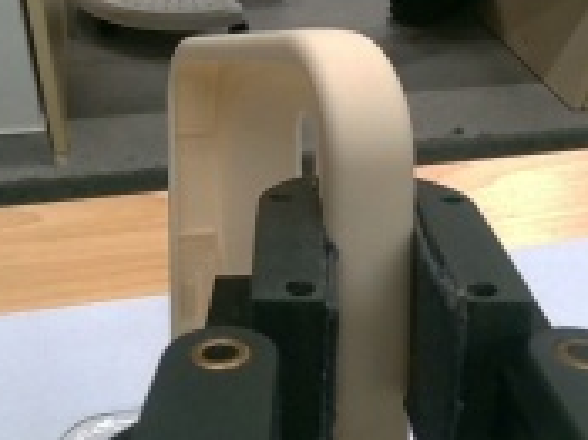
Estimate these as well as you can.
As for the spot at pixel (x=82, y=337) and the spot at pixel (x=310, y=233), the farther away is the spot at pixel (x=82, y=337).
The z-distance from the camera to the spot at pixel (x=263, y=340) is 3 inches.
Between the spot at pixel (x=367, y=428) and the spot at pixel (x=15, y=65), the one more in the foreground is the spot at pixel (x=367, y=428).
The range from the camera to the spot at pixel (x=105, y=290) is 13 inches.
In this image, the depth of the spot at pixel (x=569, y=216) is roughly 16 inches.
